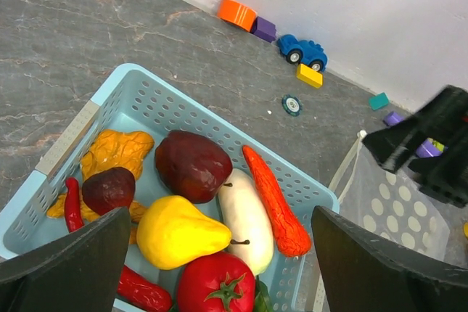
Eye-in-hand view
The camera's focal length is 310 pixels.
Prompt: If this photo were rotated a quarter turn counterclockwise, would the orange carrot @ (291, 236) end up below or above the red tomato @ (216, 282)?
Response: above

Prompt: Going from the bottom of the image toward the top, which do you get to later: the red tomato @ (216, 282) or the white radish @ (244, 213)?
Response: the white radish

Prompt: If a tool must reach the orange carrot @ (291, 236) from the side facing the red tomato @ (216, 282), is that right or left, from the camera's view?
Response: left

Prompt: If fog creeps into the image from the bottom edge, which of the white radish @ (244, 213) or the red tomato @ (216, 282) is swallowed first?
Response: the red tomato

